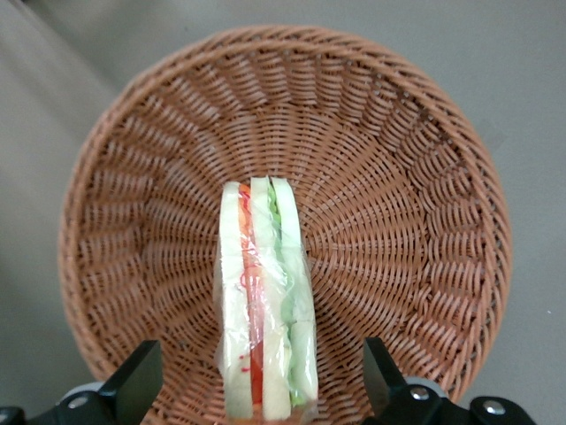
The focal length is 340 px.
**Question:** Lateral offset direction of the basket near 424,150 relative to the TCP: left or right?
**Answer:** right

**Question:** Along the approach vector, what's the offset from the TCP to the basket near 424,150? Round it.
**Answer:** 3 inches

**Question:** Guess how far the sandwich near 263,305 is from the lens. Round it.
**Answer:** 7 inches

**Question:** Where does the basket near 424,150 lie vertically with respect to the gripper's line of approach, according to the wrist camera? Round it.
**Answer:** up 3 inches

